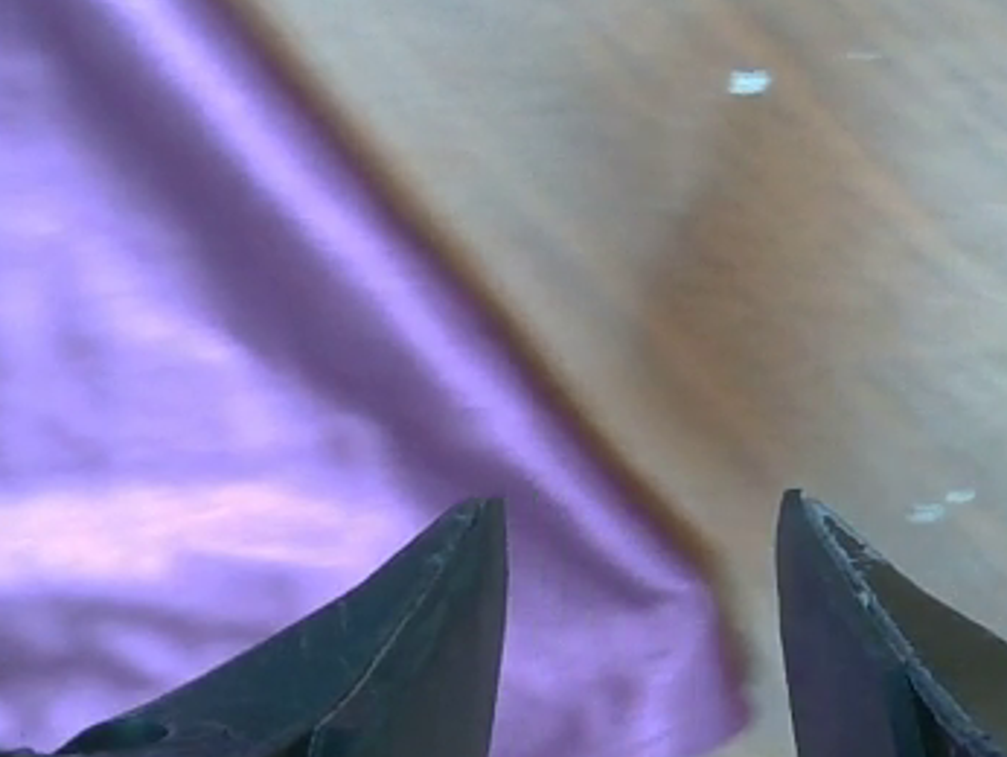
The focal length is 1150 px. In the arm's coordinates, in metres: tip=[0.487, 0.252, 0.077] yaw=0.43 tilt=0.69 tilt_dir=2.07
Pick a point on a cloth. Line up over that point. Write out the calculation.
Cloth: pixel (85, 377)
Spot straight below the gripper: (661, 418)
Error right in the picture ~ -0.109 m
Error up in the picture ~ 0.006 m
Picture right, in the arm's axes = (cos(yaw), sin(yaw)) = (cos(0.43), sin(0.43)) = (0.909, 0.417)
Picture up, in the arm's axes = (-sin(yaw), cos(yaw)) = (-0.417, 0.909)
Move = error right * picture right + error up * picture up = -0.109 * (0.909, 0.417) + 0.006 * (-0.417, 0.909) = (-0.102, -0.040) m
Target = tip + move = (0.487, 0.252) + (-0.102, -0.040) = (0.385, 0.212) m
Distance to move = sqrt((-0.102)**2 + (-0.040)**2) = 0.110 m
Lined up before the move (within 0.02 m)? 0.110 >= 0.02, so no
